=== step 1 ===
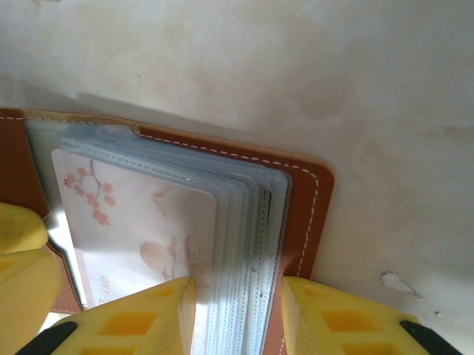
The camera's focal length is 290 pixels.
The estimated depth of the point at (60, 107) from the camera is 10.1cm.
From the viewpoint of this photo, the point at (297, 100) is 7.0cm away.
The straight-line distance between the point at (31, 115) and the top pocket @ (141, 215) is 5.0cm.
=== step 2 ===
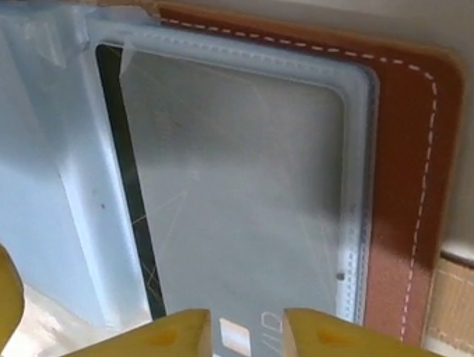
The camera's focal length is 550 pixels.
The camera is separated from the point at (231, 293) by 13.0cm.
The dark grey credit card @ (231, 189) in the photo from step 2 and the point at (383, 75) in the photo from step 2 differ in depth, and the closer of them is the point at (383, 75) in the photo from step 2.
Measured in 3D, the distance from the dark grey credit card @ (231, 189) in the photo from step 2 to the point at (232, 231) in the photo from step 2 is 1.1cm.
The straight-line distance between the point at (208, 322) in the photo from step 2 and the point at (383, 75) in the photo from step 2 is 4.9cm.
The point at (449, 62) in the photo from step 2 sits 8.0cm from the camera.
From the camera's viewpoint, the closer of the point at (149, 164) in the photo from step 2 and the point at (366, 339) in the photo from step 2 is the point at (366, 339) in the photo from step 2.
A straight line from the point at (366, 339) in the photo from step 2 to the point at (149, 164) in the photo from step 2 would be 6.0cm long.
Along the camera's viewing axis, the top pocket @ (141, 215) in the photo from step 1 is 8.5cm out.
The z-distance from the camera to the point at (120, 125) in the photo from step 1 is 9.1cm.
